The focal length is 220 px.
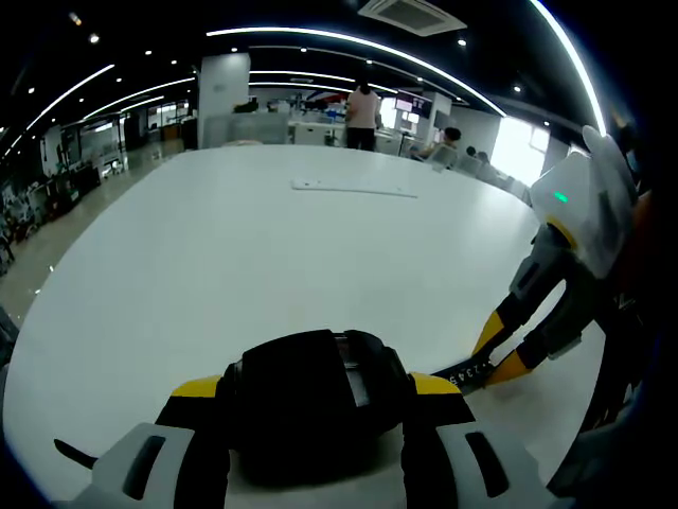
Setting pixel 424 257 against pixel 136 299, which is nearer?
pixel 136 299

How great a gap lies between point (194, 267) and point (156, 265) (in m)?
0.056

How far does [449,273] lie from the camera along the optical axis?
0.887 ft

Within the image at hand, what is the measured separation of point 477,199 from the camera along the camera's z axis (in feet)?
2.177

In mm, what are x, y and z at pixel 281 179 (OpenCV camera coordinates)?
(-101, -196, 466)

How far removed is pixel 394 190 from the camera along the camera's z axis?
512mm

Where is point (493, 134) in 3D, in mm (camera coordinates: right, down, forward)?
(4059, -3267, 3624)

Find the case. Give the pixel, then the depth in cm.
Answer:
(313, 398), 6.7 cm

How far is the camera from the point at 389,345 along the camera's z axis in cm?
17.6

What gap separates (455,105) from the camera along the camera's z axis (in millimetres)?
4497

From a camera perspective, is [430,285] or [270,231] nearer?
[430,285]

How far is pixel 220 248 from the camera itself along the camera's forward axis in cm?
24.8

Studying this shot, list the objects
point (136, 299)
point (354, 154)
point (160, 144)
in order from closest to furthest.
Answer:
point (136, 299) → point (354, 154) → point (160, 144)

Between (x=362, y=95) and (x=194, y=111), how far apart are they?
4360 mm

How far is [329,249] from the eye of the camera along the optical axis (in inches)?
10.79

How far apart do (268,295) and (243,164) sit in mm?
507

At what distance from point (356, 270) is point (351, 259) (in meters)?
0.021

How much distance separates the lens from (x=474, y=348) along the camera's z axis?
6.66 inches
